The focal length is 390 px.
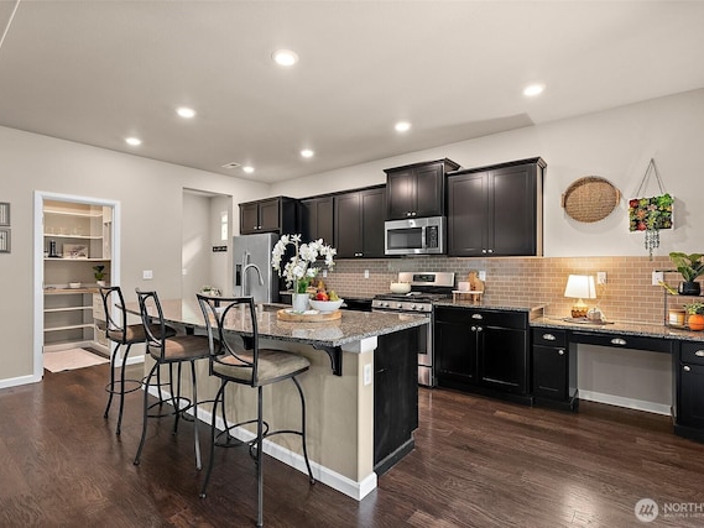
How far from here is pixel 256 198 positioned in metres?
6.90

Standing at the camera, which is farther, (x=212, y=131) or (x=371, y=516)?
(x=212, y=131)

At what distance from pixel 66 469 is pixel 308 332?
1.89m

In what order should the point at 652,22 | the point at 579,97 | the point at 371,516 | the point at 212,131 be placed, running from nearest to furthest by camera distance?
the point at 371,516 < the point at 652,22 < the point at 579,97 < the point at 212,131

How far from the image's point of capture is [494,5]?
2.25 meters

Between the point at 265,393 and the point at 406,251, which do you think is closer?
the point at 265,393

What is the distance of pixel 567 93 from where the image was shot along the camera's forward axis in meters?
3.36

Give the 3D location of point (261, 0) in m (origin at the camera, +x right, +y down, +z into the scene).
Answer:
(-0.51, -1.49, 2.21)

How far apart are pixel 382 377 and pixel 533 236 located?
2359 mm

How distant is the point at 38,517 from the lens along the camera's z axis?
2.00 m

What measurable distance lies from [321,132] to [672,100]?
3.29 metres

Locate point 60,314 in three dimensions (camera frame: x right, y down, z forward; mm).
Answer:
(-4701, 817, 6275)

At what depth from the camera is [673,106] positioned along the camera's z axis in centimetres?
339

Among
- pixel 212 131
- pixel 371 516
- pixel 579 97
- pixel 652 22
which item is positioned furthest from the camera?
pixel 212 131

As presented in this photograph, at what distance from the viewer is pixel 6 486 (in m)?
2.29

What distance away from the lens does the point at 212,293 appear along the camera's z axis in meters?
3.61

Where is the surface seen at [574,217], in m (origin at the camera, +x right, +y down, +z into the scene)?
(2.20, -0.46, 3.85)

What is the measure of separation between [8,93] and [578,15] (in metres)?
4.46

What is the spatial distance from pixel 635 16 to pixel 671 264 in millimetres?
2104

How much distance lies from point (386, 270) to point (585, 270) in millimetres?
2394

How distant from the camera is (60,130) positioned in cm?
429

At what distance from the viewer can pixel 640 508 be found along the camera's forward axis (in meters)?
2.09

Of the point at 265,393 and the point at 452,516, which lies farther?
the point at 265,393
